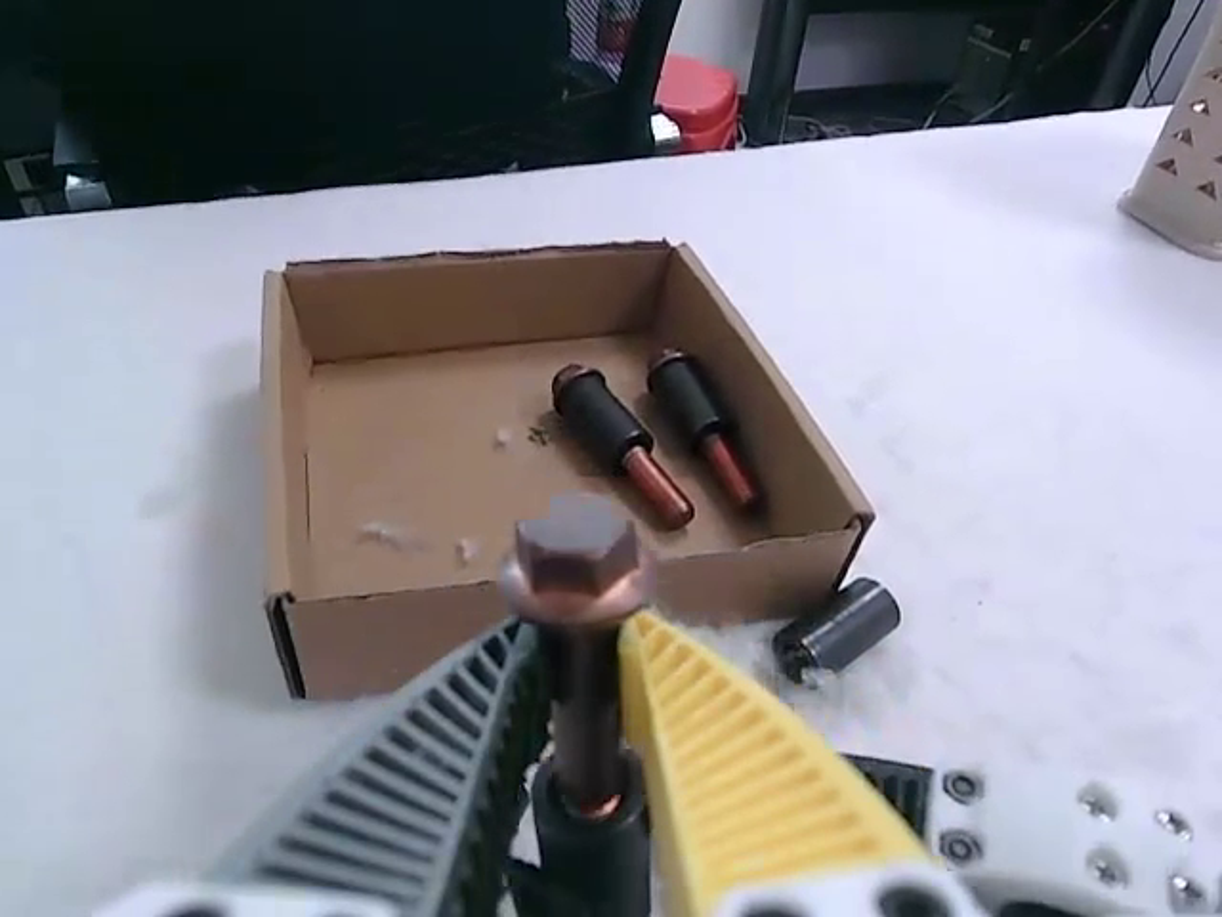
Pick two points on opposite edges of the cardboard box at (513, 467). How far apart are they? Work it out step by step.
Real size ≈ 16.1 cm
Edges: (265, 484), (831, 447)
Apparent size = √((831 − 265)² + (484 − 447)²) = 567 px
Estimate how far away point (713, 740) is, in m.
0.099
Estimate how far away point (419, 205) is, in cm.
45.2
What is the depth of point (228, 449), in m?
0.303
